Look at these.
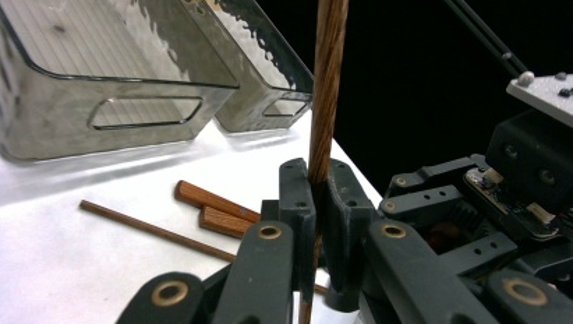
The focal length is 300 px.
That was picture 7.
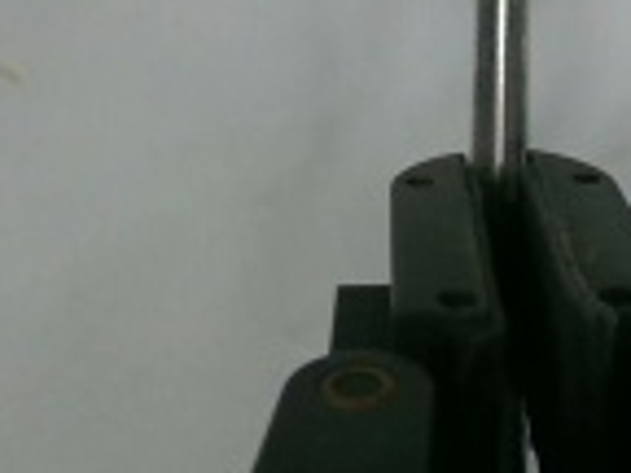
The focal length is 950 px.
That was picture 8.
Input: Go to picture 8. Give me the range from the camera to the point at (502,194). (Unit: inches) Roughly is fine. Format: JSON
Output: {"estimate_in": 4}
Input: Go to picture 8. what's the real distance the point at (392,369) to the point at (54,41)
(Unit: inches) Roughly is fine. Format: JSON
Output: {"estimate_in": 3}
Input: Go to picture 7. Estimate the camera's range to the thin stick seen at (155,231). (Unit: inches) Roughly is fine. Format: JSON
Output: {"estimate_in": 8}
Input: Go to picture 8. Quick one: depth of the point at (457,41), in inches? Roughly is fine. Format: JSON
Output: {"estimate_in": 5}
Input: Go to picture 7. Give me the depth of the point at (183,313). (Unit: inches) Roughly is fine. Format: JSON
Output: {"estimate_in": 2}
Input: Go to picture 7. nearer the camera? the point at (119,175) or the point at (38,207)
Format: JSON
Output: {"estimate": "point at (38,207)"}
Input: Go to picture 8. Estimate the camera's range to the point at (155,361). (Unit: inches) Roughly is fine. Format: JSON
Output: {"estimate_in": 5}
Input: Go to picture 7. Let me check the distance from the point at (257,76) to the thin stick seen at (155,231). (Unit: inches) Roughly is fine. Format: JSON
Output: {"estimate_in": 7}
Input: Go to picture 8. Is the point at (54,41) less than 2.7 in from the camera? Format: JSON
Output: {"estimate": false}
